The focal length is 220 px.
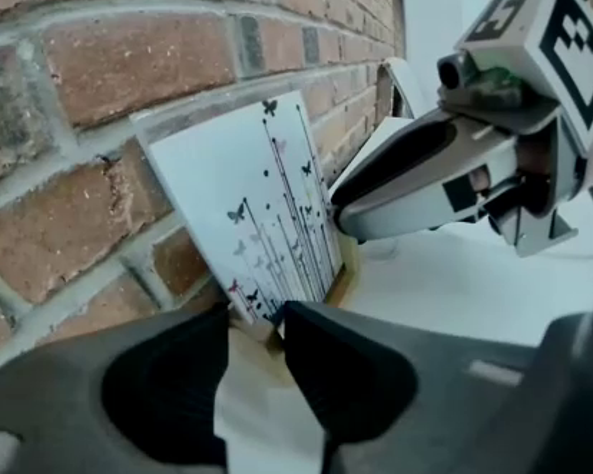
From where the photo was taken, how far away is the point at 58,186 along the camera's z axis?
2.13 inches

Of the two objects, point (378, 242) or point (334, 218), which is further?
point (378, 242)

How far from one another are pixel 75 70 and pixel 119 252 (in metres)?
0.089

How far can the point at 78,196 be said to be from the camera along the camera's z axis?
63mm

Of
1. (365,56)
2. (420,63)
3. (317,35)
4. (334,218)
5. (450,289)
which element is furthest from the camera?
(420,63)

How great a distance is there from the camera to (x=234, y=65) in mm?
111

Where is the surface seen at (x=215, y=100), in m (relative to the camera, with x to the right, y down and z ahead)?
(-0.048, -0.084, 0.110)

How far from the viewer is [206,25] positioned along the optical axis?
82 mm

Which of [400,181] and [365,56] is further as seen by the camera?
[365,56]

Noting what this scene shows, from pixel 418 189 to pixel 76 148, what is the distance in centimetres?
15.7

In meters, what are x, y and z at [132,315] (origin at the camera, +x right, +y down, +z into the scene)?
(-0.096, 0.052, 0.106)

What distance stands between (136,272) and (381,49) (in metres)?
0.802

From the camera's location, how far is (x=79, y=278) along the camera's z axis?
73 millimetres

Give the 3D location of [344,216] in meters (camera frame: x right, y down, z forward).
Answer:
(0.029, -0.012, 0.130)

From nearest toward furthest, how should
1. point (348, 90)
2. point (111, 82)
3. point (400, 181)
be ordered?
1. point (111, 82)
2. point (400, 181)
3. point (348, 90)

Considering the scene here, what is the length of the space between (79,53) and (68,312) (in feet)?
0.397

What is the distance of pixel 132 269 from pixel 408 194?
15.1 cm

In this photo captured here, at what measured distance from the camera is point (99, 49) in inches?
1.78

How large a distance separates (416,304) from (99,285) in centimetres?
20.5

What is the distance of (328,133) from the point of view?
28.4 cm

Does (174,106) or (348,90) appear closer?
(174,106)

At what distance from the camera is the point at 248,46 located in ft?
0.377

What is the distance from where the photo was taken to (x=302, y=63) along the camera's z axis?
7.06 inches
